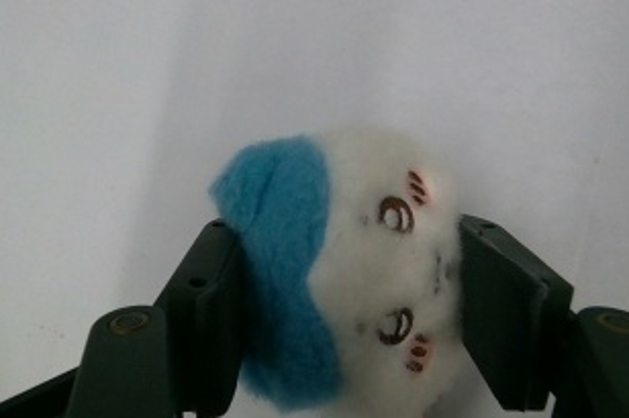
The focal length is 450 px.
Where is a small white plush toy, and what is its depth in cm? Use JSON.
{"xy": [368, 276], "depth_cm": 7.3}
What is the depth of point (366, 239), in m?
0.074
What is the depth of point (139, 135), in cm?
13.7
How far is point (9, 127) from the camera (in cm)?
14.5
